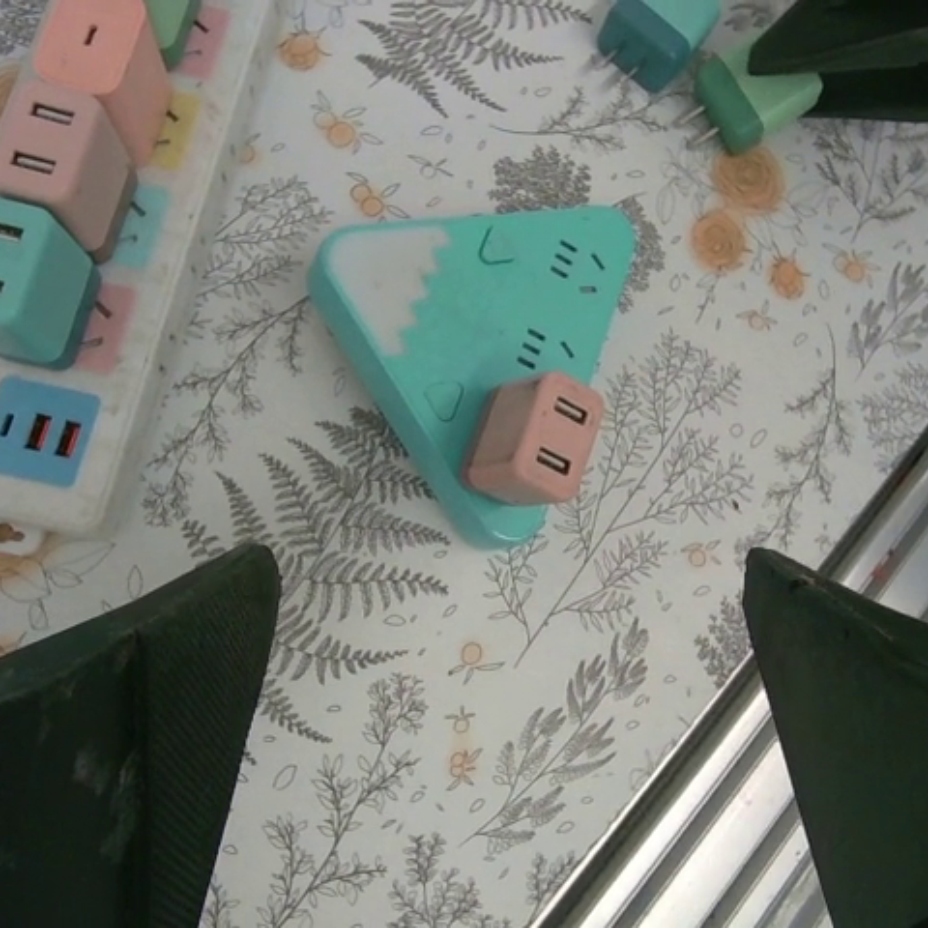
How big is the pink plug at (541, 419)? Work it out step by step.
Actual size: about 4.7 cm
Opposite edges: (510, 503), (558, 374)
Size in pixels = sqrt((558 - 510)^2 + (503 - 374)^2) = 138 px
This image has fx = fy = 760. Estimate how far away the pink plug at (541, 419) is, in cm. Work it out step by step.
Distance = focal length * actual size / size in pixels = 760 * 4.7 / 138 = 25.9 cm
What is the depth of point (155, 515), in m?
0.292
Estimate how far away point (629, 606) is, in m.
0.321
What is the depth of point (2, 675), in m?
0.083
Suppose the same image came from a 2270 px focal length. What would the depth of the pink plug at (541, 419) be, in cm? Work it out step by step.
Distance = focal length * actual size / size in pixels = 2270 * 4.7 / 138 = 77.3 cm
